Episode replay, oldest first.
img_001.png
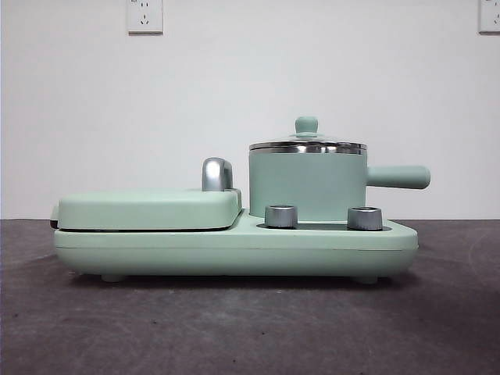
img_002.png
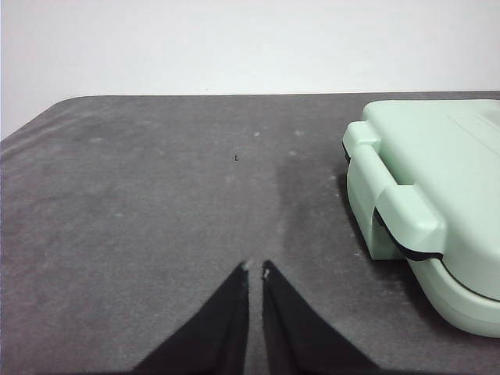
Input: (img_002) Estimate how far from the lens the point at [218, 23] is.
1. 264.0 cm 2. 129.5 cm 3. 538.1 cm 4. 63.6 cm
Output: 4. 63.6 cm
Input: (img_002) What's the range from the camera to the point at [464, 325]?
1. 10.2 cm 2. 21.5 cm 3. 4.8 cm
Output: 2. 21.5 cm
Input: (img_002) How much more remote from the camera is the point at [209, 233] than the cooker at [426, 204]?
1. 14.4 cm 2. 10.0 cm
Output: 2. 10.0 cm
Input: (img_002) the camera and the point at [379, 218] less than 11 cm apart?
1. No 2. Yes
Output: 1. No
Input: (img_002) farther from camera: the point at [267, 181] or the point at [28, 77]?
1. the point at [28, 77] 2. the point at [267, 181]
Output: 1. the point at [28, 77]
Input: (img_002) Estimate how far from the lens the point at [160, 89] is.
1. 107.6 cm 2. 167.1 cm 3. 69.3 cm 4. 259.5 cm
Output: 3. 69.3 cm
